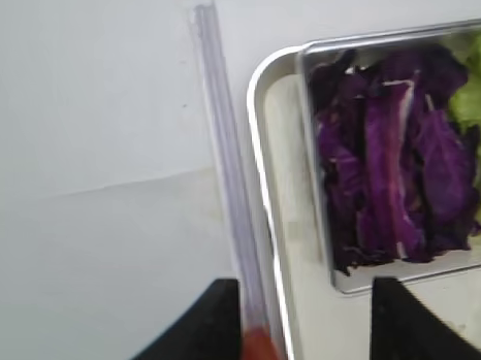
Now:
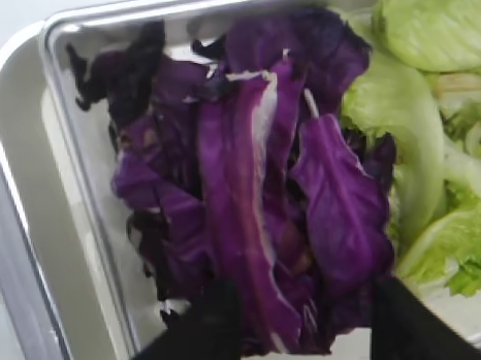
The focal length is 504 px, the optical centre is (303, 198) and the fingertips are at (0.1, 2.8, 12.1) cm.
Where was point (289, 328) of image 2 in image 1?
[410, 238]
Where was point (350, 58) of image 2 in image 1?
[455, 76]
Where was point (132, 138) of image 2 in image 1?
[323, 119]
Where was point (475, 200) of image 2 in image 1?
out of view
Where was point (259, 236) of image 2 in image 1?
[398, 176]
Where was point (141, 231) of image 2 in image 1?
[325, 172]
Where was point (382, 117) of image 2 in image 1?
[473, 114]
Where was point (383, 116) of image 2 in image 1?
[474, 113]
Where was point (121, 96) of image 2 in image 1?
[322, 93]
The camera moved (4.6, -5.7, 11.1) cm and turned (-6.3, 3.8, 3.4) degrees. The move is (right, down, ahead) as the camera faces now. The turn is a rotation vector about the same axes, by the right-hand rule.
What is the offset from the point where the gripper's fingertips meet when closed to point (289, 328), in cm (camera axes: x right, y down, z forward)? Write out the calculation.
In image 1: (410, 238)
Lens distortion: small
Without the rotation = (410, 238) rotated by (6.3, -3.8, -3.4) degrees = (376, 177)
Shift in y = 177 - 328 = -151 px
Pixels from centre = 177 - 198 = -21 px
Depth = (focal length × move down - pixels from centre × move ahead) / shift = (504 × (-5.7) - (-21) × 11.1) / (-151) = (-2872.8 - (-233.1)) / (-151) = -2639.7 / (-151) = 17.5 cm
Right of the camera = (x - centre x) × depth / focal length = (289 - 303) × 17.5 / 504 = -0.5 cm
Down from the camera = (y - centre y) × depth / focal length = (328 - 198) × 17.5 / 504 = 4.5 cm
From the fingertips = (right, down, depth) - fingertips = (-0.5, 4.5, 17.5) - (0.1, 2.8, 12.1) = (-0.6, 1.7, 5.4) cm
Would the fingertips close on that exact spot? no
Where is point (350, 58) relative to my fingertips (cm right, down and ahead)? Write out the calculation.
In image 1: (455, 76)
Lens distortion: small
Without the rotation = (455, 76) rotated by (6.3, -3.8, -3.4) degrees = (414, 10)
Shift in x = 414 - 350 = 64 px
Pixels from centre = 414 - 303 = 111 px
Depth = (focal length × move right - pixels from centre × move ahead) / shift = (504 × 4.6 - 111 × 11.1) / 64 = (2318.4 - 1232.1) / 64 = 1086.3 / 64 = 17.0 cm
Right of the camera = (x - centre x) × depth / focal length = (350 - 303) × 17.0 / 504 = 1.6 cm
Down from the camera = (y - centre y) × depth / focal length = (58 - 198) × 17.0 / 504 = -4.7 cm
From the fingertips = (right, down, depth) - fingertips = (1.6, -4.7, 17.0) - (0.1, 2.8, 12.1) = (1.5, -7.5, 4.9) cm
Would the fingertips close on that exact spot? no
